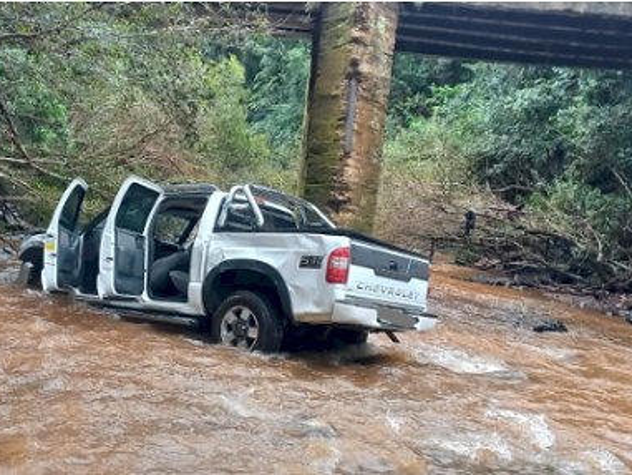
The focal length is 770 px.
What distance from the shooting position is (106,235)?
7.49 m

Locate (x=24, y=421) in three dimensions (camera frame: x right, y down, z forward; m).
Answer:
(-1.69, 1.07, 4.35)

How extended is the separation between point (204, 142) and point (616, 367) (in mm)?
9138

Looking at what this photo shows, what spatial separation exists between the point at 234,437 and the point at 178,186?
3741 mm

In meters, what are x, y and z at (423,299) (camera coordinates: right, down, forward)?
(1.00, 0.58, 7.22)

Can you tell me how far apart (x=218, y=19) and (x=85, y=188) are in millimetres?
2792

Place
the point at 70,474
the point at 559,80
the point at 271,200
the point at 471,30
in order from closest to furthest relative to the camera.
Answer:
the point at 70,474
the point at 271,200
the point at 471,30
the point at 559,80

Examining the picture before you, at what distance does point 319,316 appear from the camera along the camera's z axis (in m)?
6.32

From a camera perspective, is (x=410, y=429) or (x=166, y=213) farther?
(x=166, y=213)

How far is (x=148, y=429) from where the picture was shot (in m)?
4.43

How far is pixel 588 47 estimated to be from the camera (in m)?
15.1

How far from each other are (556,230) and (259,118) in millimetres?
23619

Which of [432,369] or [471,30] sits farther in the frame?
[471,30]

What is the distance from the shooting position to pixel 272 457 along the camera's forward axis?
4.17 m

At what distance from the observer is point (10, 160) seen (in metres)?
9.25

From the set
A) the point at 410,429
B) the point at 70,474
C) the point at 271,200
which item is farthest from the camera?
the point at 271,200

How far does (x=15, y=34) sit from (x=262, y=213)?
310cm

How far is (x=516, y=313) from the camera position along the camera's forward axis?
40.8 feet

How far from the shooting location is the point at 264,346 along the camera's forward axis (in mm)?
6532

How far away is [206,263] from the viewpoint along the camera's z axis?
22.8ft

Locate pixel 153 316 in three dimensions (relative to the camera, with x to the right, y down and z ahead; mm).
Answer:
(-1593, 772, 7417)

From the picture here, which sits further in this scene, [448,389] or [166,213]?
[166,213]

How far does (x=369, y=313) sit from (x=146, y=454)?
279cm
